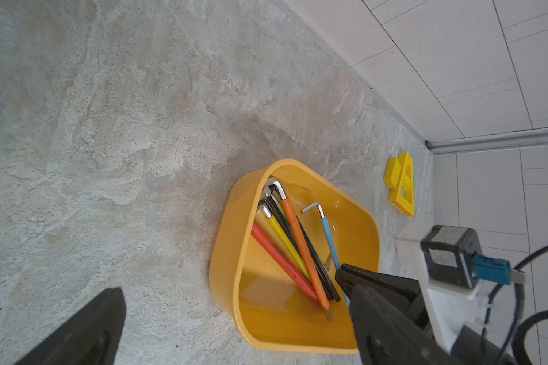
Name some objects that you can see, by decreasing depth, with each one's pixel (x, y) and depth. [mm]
yellow plastic holder: [398, 176]; 536 mm
yellow hex key: [293, 254]; 320 mm
orange hex key: [295, 225]; 303 mm
yellow plastic bin: [268, 310]; 296 mm

